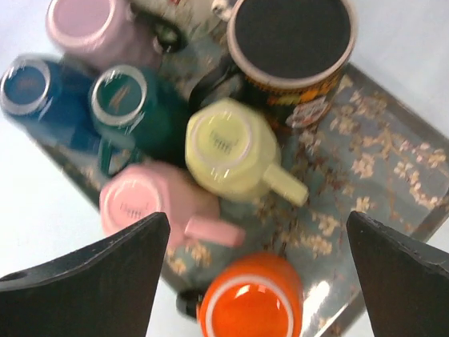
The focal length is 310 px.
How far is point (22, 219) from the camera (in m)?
0.375
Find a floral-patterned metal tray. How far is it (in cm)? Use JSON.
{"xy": [372, 160], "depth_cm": 33.5}
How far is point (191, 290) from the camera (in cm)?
32.0
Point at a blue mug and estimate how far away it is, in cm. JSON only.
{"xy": [43, 92], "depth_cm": 26.1}
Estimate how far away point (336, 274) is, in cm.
32.3
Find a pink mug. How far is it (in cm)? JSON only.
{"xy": [91, 25], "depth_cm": 29.7}
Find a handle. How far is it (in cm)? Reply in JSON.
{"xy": [278, 178], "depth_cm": 26.6}
